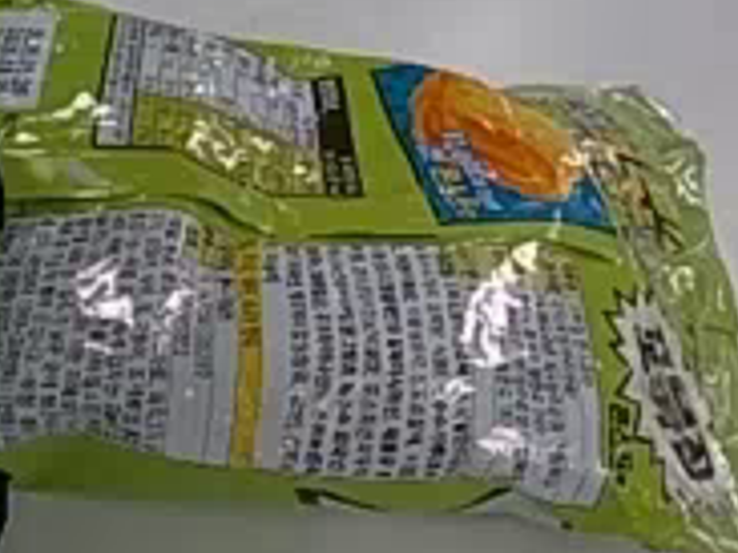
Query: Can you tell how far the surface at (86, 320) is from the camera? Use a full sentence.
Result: The camera is separated from the surface at (86, 320) by 6.5 inches.
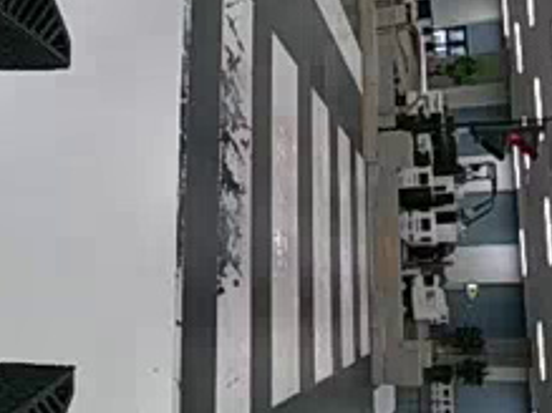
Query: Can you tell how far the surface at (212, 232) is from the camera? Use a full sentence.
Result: The camera is separated from the surface at (212, 232) by 95.4 inches.
